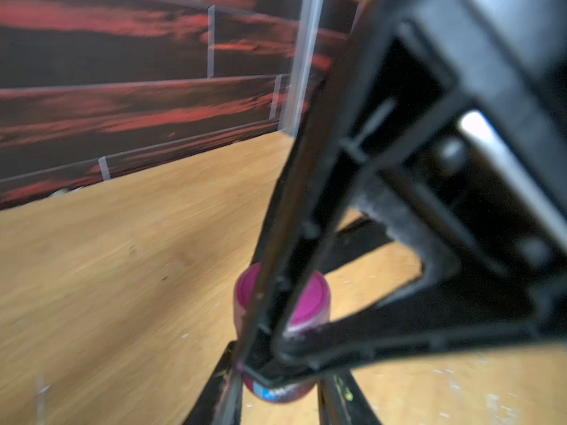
Operator: Please report the distance between the lens and the surface at [198, 106]. Report lengths in inches. Return JSON.
Robot: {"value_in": 19.4}
Operator: Please report the distance between the lens and the surface at [89, 338]. Report lengths in inches. Return JSON.
Robot: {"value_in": 9.0}
Operator: Please report the distance between the lens and the surface at [146, 338]. Report lengths in inches. Return JSON.
Robot: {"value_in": 9.4}
Operator: Please report the distance between the lens and the surface at [146, 350]. Report lengths in inches. Return JSON.
Robot: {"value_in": 9.1}
Operator: Please report the distance between the lens and the surface at [53, 229]. Report lengths in inches. Return JSON.
Robot: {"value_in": 12.4}
Operator: Please report the distance between the lens and the surface at [166, 74]. Report lengths in inches. Return JSON.
Robot: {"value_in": 16.2}
